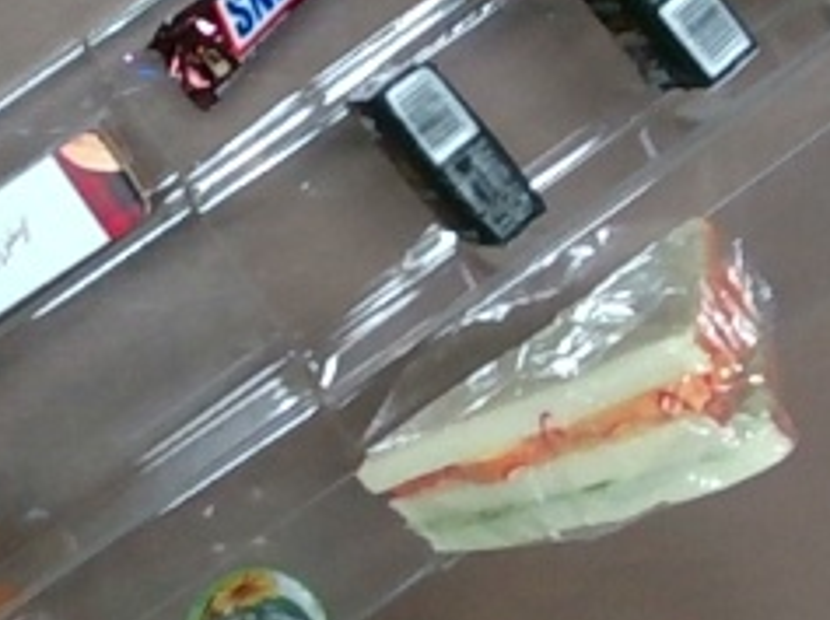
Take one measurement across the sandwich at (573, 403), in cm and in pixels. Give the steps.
True span ~ 6.6 cm
Edge pixels: (529, 341), (649, 509)
Span in pixels = sqrt((649 - 529)**2 + (509 - 341)**2) = 206 px
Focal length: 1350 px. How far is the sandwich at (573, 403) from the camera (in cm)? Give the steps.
Distance from the camera = focal length * true span / span in pixels = 1350 * 6.6 / 206 = 43.3 cm
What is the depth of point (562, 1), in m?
0.61
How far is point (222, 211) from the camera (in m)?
0.62
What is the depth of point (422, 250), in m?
0.62
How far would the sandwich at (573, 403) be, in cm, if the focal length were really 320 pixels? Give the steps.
Distance from the camera = focal length * true span / span in pixels = 320 * 6.6 / 206 = 10.3 cm
